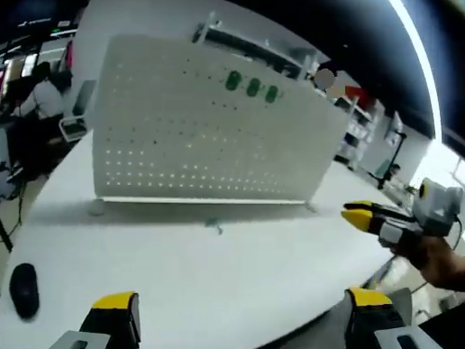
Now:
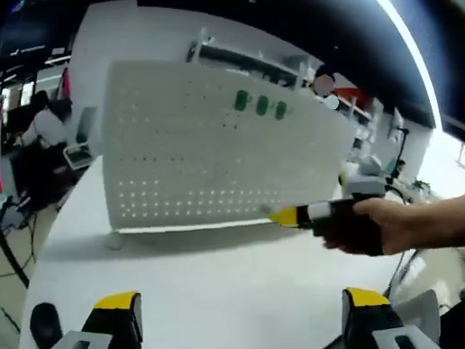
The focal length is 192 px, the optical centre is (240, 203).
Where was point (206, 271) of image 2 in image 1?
[183, 244]
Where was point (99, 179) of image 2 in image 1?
[89, 149]
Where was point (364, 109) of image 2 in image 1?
[365, 109]
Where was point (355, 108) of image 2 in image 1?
[356, 107]
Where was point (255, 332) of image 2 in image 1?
[224, 308]
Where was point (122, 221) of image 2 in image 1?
[106, 189]
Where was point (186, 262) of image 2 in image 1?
[164, 234]
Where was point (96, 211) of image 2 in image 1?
[85, 180]
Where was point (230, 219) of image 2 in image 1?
[213, 197]
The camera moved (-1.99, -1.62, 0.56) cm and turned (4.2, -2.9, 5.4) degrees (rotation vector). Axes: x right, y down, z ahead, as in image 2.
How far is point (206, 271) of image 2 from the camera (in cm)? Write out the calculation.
Match in image 1: (183, 244)
Lens distortion: small
Corrected for the turn = (183, 244) rotated by (-4.2, 2.9, -5.4) degrees = (197, 263)
Parallax in x = 197 - 206 = -9 px, too small to triangulate
Estimated depth: about 36.1 cm
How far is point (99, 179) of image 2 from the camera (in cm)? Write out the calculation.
Match in image 1: (89, 149)
Lens distortion: too large to triangulate
Estimated depth: about 57.9 cm
